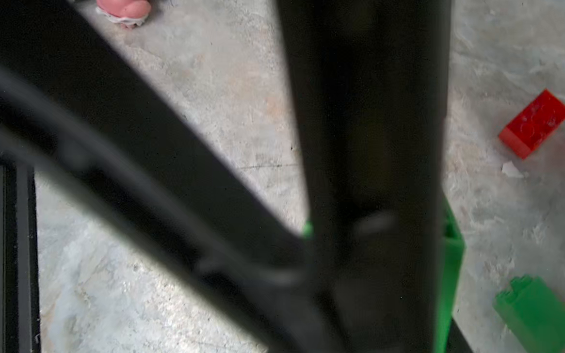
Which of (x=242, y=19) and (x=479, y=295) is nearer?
(x=479, y=295)

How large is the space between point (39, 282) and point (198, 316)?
0.419ft

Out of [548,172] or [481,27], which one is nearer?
[548,172]

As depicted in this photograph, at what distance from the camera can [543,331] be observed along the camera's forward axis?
204 mm

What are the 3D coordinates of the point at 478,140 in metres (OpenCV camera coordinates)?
(0.189, -0.031, 0.282)

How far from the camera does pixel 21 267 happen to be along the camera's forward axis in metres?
0.319

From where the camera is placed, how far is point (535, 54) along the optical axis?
0.302 metres

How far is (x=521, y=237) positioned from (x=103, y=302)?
0.338 metres

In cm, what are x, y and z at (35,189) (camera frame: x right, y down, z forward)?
(-20.6, 0.7, 34.6)

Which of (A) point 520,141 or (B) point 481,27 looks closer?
(A) point 520,141

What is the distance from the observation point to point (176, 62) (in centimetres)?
37.2

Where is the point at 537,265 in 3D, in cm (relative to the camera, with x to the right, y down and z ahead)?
(21.1, 7.2, 24.2)

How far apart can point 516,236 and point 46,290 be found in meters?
0.378

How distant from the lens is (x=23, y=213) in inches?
13.16

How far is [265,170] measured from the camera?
310 millimetres

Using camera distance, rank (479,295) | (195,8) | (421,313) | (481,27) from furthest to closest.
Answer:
(195,8), (481,27), (479,295), (421,313)

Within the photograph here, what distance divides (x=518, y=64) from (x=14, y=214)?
49.4cm

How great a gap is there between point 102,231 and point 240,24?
0.754 ft

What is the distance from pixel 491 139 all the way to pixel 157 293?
313 millimetres

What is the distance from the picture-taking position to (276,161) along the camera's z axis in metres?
0.311

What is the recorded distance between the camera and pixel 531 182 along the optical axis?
0.263 m

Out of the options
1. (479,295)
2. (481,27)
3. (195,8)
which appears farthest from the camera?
(195,8)

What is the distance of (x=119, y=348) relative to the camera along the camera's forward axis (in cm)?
28.6
